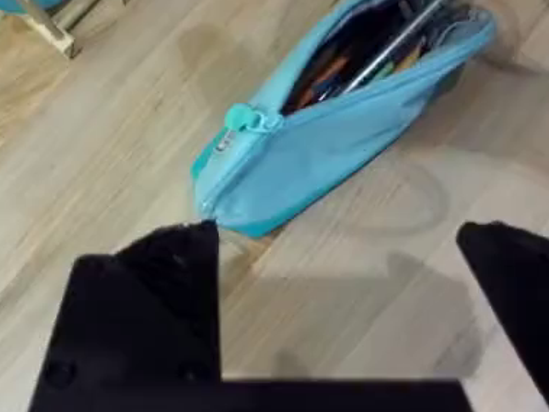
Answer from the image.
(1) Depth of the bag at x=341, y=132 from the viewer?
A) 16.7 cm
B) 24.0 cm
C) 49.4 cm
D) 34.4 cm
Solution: D
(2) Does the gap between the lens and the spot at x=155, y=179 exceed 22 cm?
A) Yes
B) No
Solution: A
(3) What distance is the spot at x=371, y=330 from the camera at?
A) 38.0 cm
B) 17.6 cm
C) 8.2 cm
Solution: A
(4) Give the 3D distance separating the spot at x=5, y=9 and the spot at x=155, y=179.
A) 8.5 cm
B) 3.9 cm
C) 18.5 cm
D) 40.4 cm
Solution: C
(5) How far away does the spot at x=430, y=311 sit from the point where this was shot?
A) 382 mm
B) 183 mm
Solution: A
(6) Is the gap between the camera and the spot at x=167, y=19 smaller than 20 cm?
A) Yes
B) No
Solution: B
